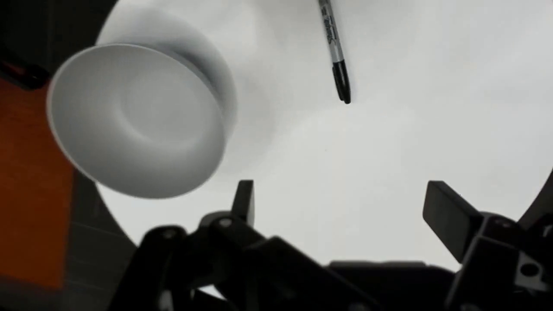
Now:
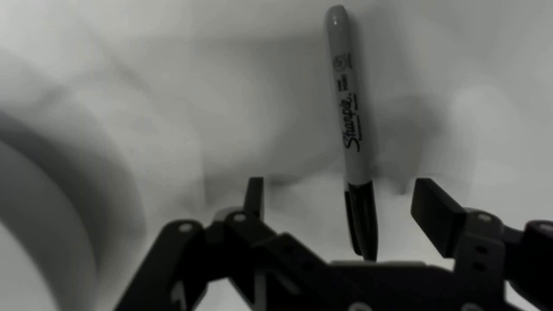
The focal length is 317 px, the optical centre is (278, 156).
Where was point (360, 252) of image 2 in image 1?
[341, 99]
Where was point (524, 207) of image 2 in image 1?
[430, 67]
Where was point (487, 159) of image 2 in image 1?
[406, 42]
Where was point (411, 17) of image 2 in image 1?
out of view
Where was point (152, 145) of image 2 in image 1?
[234, 53]
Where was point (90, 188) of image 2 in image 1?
[207, 78]
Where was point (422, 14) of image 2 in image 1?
out of view
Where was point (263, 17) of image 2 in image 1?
out of view
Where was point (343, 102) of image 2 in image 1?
[324, 20]
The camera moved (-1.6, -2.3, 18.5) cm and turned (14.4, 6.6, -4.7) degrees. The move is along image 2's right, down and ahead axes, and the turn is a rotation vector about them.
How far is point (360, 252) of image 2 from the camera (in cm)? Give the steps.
In image 1: (341, 99)
Lens distortion: small
Without the rotation = (341, 99) rotated by (-14.4, -6.6, 4.7) degrees = (304, 183)
Parallax in y = 183 - 252 = -69 px
Pixels from centre = 183 - 156 = 27 px
Depth = (focal length * move down - pixels from centre * move ahead) / parallax = (317 * (-2.3) - 27 * 18.5) / (-69) = (-729.1 - 499.5) / (-69) = -1228.6 / (-69) = 17.8 cm
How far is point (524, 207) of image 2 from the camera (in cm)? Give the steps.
In image 1: (430, 67)
Lens distortion: small
Without the rotation = (430, 67) rotated by (-14.4, -6.6, 4.7) degrees = (386, 161)
Parallax in x = 386 - 524 = -138 px
Pixels from centre = 386 - 278 = 108 px
Depth = (focal length * move right - pixels from centre * move ahead) / parallax = (317 * (-1.6) - 108 * 18.5) / (-138) = (-507.2 - 1998) / (-138) = -2505.2 / (-138) = 18.2 cm
